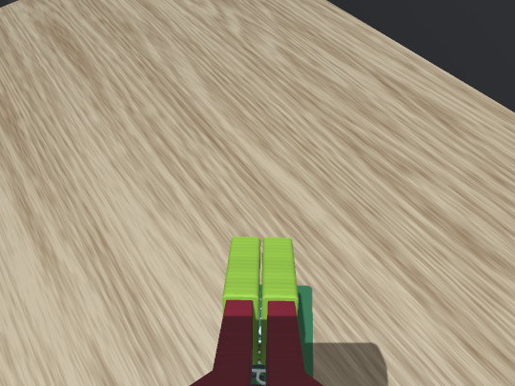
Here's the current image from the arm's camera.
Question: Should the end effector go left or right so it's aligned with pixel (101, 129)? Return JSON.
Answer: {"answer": "left"}

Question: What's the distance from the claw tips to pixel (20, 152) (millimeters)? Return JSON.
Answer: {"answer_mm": 290}

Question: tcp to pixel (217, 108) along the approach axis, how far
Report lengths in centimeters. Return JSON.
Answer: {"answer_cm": 23.1}

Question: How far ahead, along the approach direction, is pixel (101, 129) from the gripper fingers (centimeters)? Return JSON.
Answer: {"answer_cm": 22.0}

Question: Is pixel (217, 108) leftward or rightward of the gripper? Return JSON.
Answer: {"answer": "left"}

